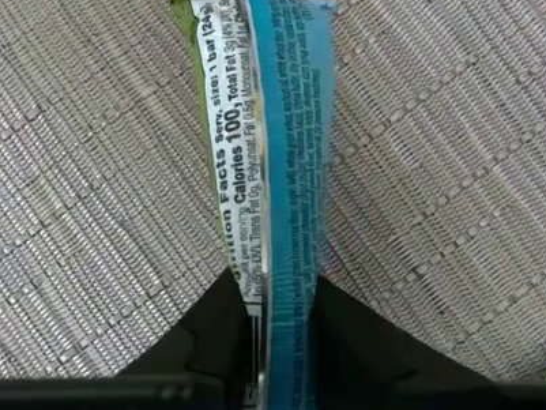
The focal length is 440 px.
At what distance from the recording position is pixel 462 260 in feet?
0.388

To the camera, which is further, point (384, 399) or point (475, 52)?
point (475, 52)

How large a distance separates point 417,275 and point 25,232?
0.337 feet

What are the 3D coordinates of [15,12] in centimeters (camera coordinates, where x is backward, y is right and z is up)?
(-11.4, -6.9, 5.1)

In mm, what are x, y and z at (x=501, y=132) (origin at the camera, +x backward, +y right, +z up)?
(-122, 60, 19)

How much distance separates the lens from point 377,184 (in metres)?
0.118

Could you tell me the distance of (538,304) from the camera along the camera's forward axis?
11.9cm

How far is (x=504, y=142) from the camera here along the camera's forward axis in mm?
121

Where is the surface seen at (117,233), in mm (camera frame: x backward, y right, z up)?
(-112, -40, -7)

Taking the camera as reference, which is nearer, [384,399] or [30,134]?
[384,399]

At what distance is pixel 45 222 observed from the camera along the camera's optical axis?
110 millimetres

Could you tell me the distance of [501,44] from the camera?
123mm

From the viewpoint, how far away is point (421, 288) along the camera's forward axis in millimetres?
116

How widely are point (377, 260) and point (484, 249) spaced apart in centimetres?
2.8

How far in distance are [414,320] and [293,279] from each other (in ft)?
0.159

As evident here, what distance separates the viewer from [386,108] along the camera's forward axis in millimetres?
120

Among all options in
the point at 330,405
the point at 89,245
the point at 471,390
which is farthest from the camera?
the point at 89,245

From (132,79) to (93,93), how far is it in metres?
0.011

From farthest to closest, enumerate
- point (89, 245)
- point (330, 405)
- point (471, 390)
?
1. point (89, 245)
2. point (330, 405)
3. point (471, 390)

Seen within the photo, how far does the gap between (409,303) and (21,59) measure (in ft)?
0.396

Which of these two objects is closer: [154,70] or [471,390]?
[471,390]

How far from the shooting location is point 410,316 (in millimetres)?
116

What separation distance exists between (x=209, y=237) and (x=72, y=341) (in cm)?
4.4
